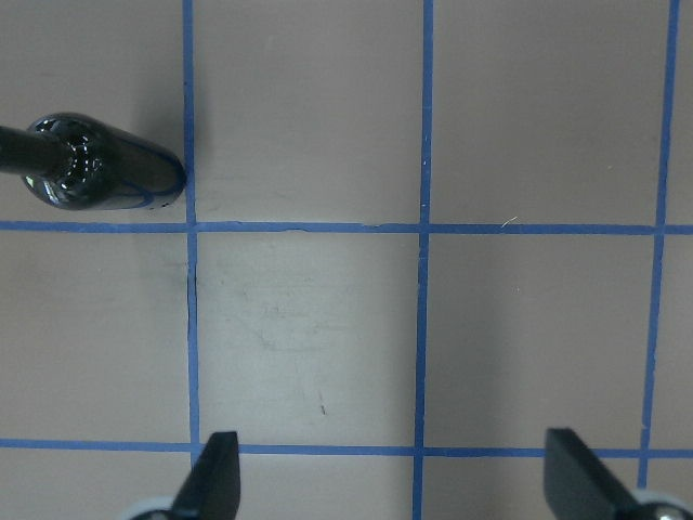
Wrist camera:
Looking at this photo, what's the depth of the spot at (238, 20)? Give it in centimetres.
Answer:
The spot at (238, 20) sits about 50 cm away.
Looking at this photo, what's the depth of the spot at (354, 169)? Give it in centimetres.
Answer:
The spot at (354, 169) sits about 51 cm away.
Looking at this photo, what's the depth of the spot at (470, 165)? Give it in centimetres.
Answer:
The spot at (470, 165) sits about 51 cm away.
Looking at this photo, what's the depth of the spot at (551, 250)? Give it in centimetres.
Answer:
The spot at (551, 250) sits about 51 cm away.
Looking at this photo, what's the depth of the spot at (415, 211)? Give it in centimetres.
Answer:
The spot at (415, 211) sits about 51 cm away.
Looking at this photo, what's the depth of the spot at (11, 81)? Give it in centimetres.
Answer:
The spot at (11, 81) sits about 51 cm away.
